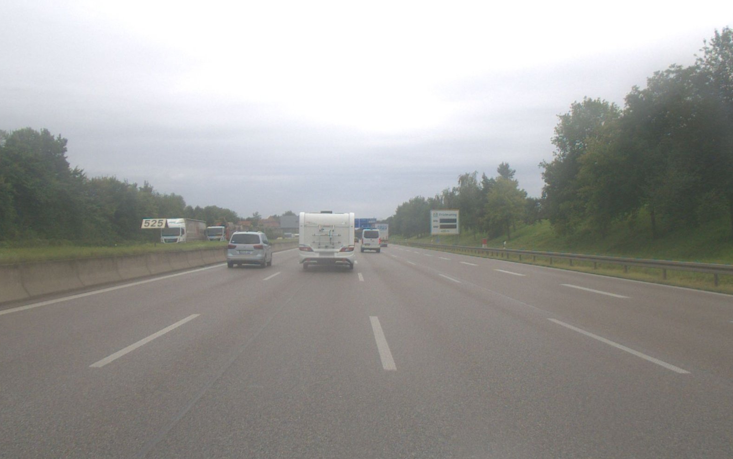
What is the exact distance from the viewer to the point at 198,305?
16.2m

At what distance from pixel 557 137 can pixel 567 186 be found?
4659 millimetres

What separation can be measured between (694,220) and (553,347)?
42.8m

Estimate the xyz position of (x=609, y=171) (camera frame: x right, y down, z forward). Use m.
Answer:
(19.36, -4.38, 59.88)

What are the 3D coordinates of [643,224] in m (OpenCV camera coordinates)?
(25.02, -0.44, 67.84)

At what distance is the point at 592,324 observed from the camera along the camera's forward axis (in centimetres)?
1367

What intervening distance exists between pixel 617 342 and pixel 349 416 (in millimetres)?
6266

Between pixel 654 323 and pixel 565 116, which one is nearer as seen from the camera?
pixel 654 323

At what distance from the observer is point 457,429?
5.98 m

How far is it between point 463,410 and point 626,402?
5.48 ft

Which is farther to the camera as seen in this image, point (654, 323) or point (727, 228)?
point (727, 228)

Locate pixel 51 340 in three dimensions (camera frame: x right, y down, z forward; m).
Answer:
(-4.55, 1.52, 10.73)

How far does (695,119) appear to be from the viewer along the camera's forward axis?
4688 cm

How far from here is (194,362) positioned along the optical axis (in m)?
9.00

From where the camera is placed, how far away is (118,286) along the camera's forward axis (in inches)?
858

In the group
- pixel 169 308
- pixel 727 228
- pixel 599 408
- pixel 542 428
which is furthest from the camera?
pixel 727 228

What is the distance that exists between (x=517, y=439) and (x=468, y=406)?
1155 millimetres

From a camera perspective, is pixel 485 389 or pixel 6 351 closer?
pixel 485 389

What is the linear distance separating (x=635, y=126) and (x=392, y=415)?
58.4m

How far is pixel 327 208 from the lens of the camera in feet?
115

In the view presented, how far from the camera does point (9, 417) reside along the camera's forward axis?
6180 millimetres

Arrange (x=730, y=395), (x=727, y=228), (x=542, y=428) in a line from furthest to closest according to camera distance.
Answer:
(x=727, y=228) > (x=730, y=395) > (x=542, y=428)

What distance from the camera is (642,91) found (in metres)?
56.4
